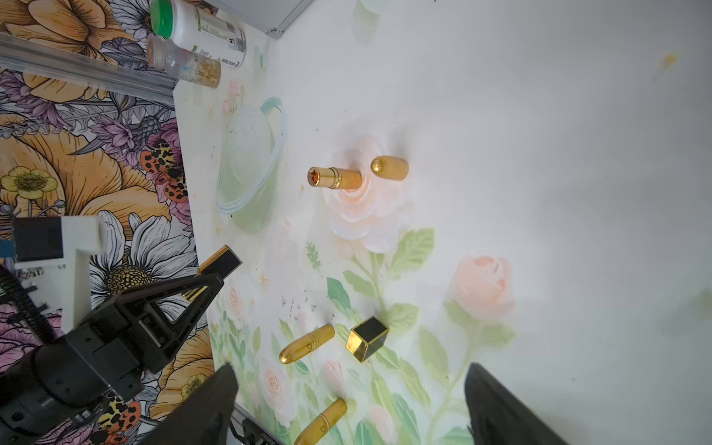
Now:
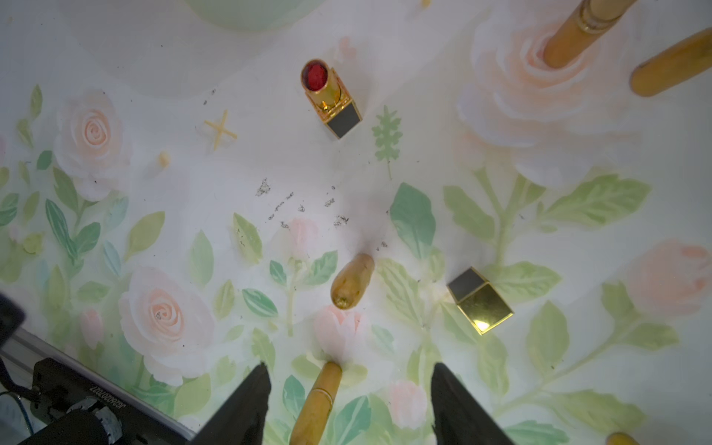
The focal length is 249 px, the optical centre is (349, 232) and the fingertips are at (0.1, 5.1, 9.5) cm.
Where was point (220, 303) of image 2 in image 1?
[288, 371]
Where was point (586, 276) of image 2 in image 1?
[431, 301]
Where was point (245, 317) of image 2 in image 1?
[299, 377]
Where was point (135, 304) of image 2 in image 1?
[263, 380]
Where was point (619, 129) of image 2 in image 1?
[400, 203]
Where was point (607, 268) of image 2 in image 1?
[440, 292]
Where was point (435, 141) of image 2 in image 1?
[330, 249]
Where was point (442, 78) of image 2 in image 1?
[320, 217]
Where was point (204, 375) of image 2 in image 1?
[295, 418]
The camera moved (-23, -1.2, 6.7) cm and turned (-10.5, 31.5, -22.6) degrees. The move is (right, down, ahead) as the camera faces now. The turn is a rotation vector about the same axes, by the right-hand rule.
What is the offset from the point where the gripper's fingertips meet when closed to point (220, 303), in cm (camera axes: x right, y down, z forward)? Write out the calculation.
In image 1: (288, 371)
Lens distortion: small
With the camera's turn undone = (288, 371) rotated by (10.5, -31.5, 22.6) degrees = (50, 285)
Parallax in x = 50 - 220 = -170 px
Pixels from centre = 50 - 349 = -299 px
Depth = (focal length * move right - pixels from centre * move ahead) / parallax = (249 * (-23) - (-299) * 6.7) / (-170) = (-5727 - (-2003.3)) / (-170) = -3723.7 / (-170) = 21.9 cm
Right of the camera ~ -11.4 cm
Down from the camera ~ 5.9 cm
From the fingertips = (right, down, depth) - fingertips = (-11.4, 5.9, 21.9) - (0.1, 5.1, 9.5) = (-11.5, 0.8, 12.4) cm
If I closed now, would that point be between the fingertips? no
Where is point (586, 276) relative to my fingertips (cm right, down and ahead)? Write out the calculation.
In image 1: (431, 301)
Lens distortion: small
With the camera's turn undone = (431, 301) rotated by (10.5, -31.5, 22.6) degrees = (270, 252)
Parallax in x = 270 - 586 = -316 px
Pixels from centre = 270 - 349 = -79 px
Depth = (focal length * move right - pixels from centre * move ahead) / parallax = (249 * (-23) - (-79) * 6.7) / (-316) = (-5727 - (-529.3)) / (-316) = -5197.7 / (-316) = 16.4 cm
Right of the camera ~ 15.6 cm
Down from the camera ~ 2.7 cm
From the fingertips = (right, down, depth) - fingertips = (15.6, 2.7, 16.4) - (0.1, 5.1, 9.5) = (15.5, -2.4, 6.9) cm
If I closed now, would that point be between the fingertips? no
